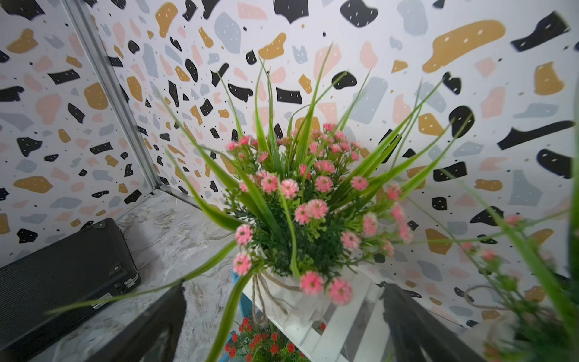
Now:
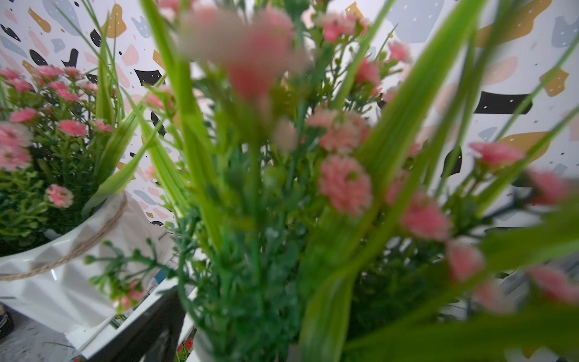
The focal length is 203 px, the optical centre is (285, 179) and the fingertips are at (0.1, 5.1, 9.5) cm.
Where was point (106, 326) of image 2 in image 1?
[310, 329]
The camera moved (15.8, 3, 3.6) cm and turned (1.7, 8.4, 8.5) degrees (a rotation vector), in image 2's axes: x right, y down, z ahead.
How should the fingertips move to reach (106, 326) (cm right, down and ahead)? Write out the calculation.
In image 1: (310, 329)
Lens distortion: small
With the camera's turn undone = (310, 329) rotated by (-1.7, -8.4, -8.5) degrees = (303, 333)
Parallax in x = 303 - 106 = 197 px
Pixels from centre = 303 - 285 = 18 px
Depth = (focal length * move right - pixels from centre * move ahead) / parallax = (203 * 15.8 - 18 * 3.6) / 197 = (3207.4 - 64.8) / 197 = 3142.6 / 197 = 16.0 cm
Right of the camera ≈ -14.1 cm
Down from the camera ≈ 10.9 cm
Offset = (right, down, depth) - fingertips = (-14.1, 10.9, 16.0) - (0.1, 5.1, 9.5) = (-14.2, 5.8, 6.5) cm
Between the fingers? no
